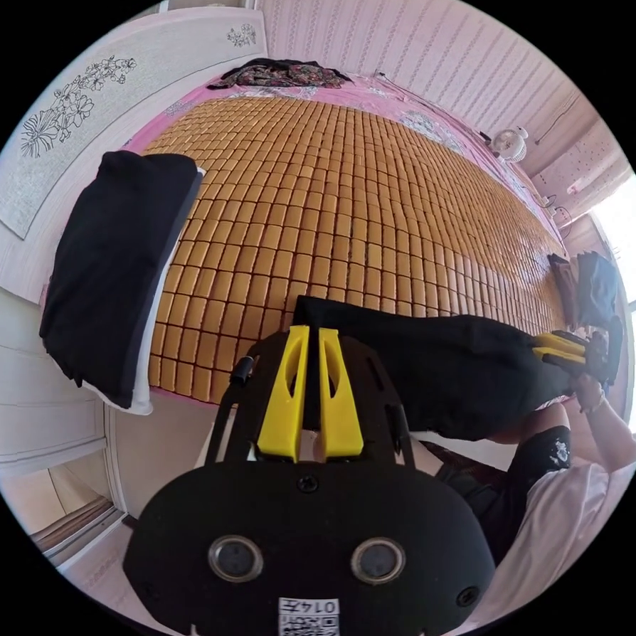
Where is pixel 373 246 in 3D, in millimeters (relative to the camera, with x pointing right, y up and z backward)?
(76, 98, -261)

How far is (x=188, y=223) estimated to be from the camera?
0.23 meters

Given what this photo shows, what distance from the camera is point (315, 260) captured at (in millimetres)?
242

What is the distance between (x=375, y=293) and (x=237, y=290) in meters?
0.17

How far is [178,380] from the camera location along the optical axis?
18.7cm

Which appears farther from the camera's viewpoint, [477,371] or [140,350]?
[477,371]

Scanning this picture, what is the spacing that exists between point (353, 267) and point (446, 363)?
0.589 ft

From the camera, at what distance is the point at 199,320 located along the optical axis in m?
0.20

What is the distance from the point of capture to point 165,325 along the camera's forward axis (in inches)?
7.68

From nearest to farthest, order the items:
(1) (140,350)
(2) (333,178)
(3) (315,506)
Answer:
1. (3) (315,506)
2. (1) (140,350)
3. (2) (333,178)

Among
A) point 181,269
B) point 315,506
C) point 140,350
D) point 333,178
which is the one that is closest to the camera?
point 315,506

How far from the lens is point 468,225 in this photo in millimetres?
333

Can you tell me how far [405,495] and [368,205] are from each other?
0.34m

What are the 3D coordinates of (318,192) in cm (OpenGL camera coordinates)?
(0.1, 19.2, -27.4)

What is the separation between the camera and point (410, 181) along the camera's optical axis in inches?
12.87

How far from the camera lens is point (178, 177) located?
16.6 centimetres

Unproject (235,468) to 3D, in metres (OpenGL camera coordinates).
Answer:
(-0.024, -0.044, -0.045)

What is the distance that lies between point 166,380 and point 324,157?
1.419 feet

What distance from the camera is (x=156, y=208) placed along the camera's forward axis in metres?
0.16

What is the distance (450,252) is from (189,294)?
394 millimetres

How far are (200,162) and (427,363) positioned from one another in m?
0.50

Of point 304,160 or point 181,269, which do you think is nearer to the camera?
point 181,269
